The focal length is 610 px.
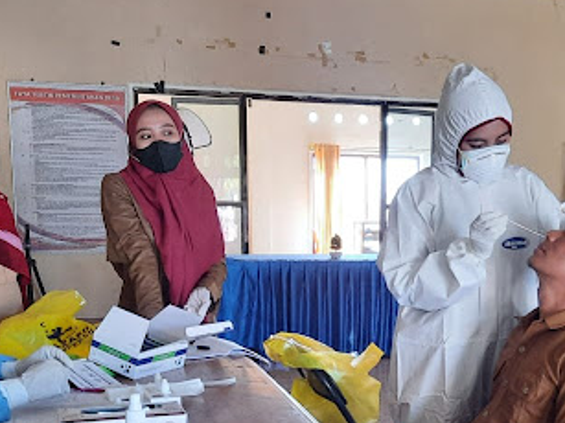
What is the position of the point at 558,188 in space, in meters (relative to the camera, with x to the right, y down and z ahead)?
(3.05, -0.26, 6.32)

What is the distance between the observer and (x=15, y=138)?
568cm

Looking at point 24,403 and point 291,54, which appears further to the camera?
point 291,54

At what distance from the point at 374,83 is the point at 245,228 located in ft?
6.34

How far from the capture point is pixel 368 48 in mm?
6001

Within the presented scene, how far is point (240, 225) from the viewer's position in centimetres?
607

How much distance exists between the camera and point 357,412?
1.88m

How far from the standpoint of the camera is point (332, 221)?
9.50 meters

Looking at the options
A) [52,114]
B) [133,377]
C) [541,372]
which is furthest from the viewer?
[52,114]

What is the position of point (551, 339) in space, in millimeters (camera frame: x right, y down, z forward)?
(627, 299, 1334)

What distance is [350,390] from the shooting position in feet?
6.09

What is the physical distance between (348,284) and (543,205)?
9.29 feet

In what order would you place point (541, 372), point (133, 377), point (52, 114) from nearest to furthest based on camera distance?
point (541, 372)
point (133, 377)
point (52, 114)

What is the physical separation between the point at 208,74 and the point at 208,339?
4.38 m

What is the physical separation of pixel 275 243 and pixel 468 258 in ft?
26.6

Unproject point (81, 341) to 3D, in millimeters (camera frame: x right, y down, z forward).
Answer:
(-562, 373, 1842)

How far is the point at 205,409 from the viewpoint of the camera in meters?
1.36

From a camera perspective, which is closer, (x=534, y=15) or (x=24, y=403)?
(x=24, y=403)

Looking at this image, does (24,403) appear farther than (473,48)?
No

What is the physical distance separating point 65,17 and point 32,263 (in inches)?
84.6

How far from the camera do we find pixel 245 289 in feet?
14.4

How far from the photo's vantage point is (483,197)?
163cm

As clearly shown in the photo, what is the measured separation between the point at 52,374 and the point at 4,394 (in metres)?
0.10
